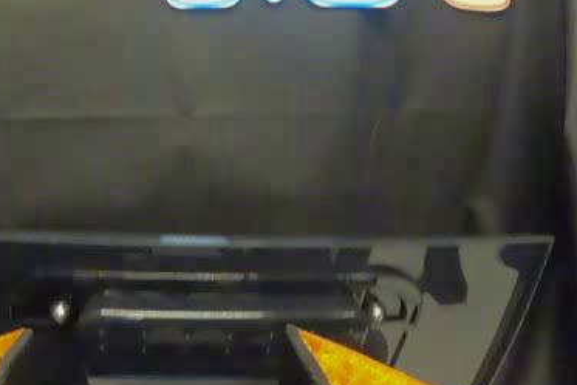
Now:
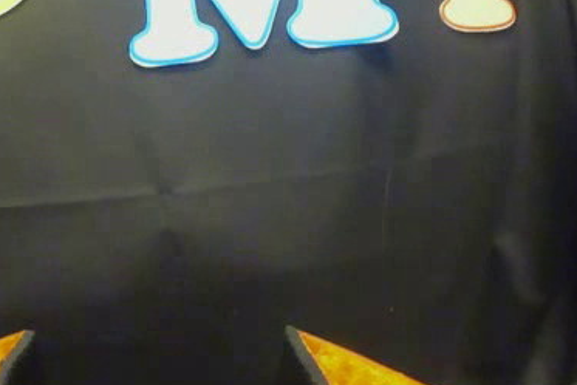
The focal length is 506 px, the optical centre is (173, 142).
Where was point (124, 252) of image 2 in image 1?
[142, 165]
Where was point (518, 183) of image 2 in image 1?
[495, 147]
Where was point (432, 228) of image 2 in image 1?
[410, 173]
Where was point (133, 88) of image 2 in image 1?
[165, 26]
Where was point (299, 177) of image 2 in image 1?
[298, 113]
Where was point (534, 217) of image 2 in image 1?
[506, 180]
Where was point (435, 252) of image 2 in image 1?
[410, 196]
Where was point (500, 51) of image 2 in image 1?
[491, 30]
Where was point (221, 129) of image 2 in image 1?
[237, 66]
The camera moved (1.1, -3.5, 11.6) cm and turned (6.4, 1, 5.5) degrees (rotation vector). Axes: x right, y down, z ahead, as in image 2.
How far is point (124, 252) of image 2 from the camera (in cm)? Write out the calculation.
Match in image 1: (142, 165)
Lens distortion: too large to triangulate
Depth ≈ 63.6 cm
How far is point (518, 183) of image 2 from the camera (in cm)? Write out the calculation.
Match in image 1: (495, 147)
Lens distortion: too large to triangulate
Depth ≈ 70.8 cm
